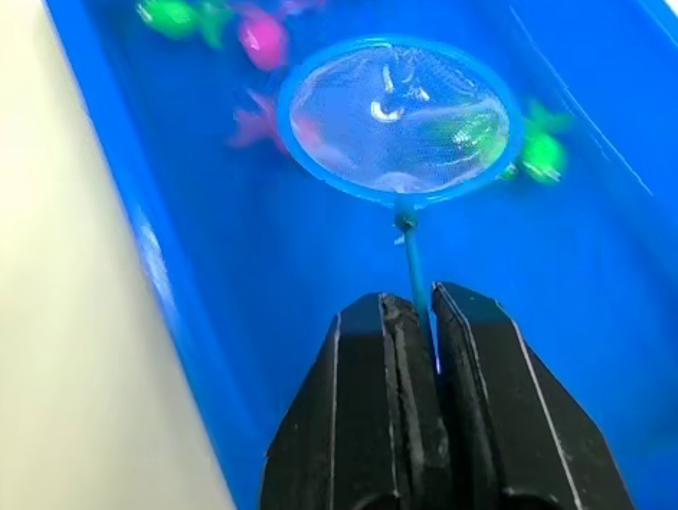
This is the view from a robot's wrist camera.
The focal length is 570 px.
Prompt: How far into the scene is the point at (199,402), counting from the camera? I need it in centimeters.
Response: Roughly 12.9 centimeters.

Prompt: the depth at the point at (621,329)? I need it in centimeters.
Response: Roughly 20.4 centimeters.

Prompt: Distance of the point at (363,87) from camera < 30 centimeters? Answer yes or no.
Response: Yes.

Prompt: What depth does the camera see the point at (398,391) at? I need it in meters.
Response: Roughly 0.068 meters.

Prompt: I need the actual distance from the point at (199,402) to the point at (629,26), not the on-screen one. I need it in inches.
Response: Roughly 8.0 inches.

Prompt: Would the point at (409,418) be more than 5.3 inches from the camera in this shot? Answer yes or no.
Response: No.

